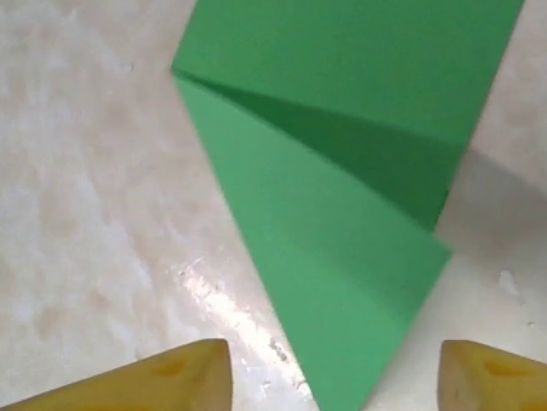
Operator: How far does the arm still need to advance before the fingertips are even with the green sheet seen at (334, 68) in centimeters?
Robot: 10.3
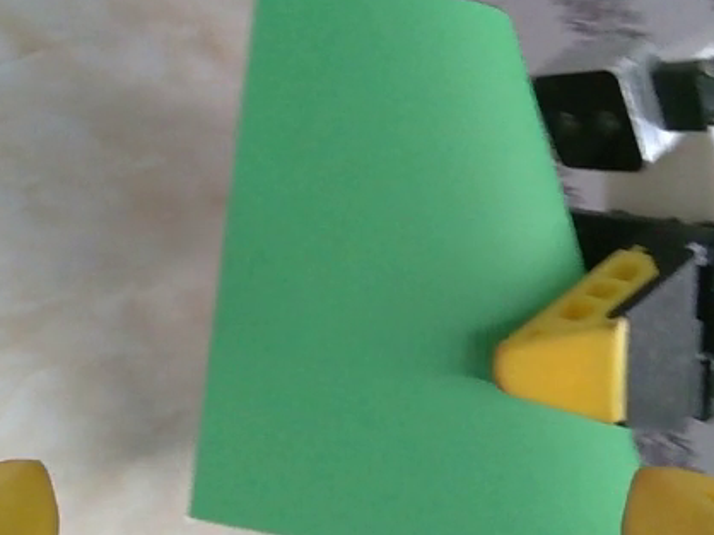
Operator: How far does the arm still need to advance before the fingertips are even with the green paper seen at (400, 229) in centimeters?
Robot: 11.6
